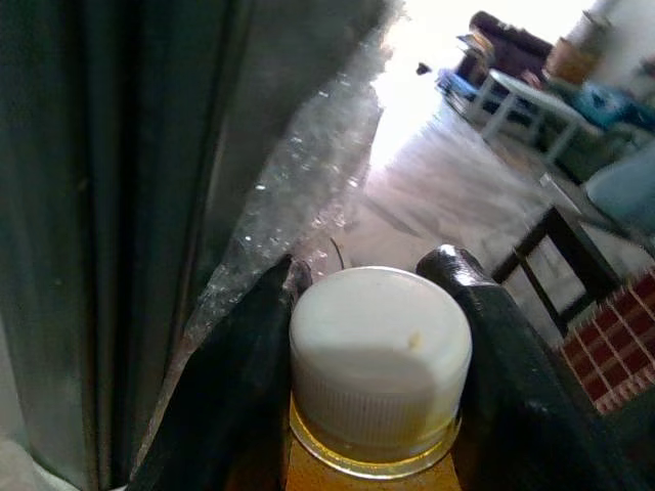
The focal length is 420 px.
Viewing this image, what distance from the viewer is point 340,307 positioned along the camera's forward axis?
67mm

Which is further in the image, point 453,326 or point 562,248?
point 562,248

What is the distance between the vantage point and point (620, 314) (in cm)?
78.7

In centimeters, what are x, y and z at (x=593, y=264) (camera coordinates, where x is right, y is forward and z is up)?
(63.2, 98.6, -5.6)

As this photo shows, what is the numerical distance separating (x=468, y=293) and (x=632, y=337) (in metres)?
0.885

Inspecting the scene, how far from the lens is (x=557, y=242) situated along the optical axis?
3.619 ft

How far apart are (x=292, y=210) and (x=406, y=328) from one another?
0.041 meters

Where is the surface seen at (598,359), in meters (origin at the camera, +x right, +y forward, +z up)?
(0.524, 0.801, -0.230)

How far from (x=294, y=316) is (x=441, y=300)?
2.4 cm

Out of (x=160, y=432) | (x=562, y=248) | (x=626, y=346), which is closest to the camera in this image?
(x=160, y=432)

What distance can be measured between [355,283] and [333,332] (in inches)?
0.47

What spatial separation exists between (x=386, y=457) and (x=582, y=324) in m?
0.949

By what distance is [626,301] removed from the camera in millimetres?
785

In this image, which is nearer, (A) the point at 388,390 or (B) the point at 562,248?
(A) the point at 388,390

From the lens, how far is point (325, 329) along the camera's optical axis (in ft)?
0.209

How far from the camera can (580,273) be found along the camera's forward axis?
1.008 metres

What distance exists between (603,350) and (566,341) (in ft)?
0.254

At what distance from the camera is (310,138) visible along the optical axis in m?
0.095

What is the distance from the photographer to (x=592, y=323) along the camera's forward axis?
834mm

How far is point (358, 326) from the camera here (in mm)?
63

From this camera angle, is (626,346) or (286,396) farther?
(626,346)

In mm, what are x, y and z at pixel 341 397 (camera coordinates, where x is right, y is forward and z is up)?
(2, 58, -22)

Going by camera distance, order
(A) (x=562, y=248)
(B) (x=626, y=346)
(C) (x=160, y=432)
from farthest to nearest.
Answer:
(A) (x=562, y=248), (B) (x=626, y=346), (C) (x=160, y=432)
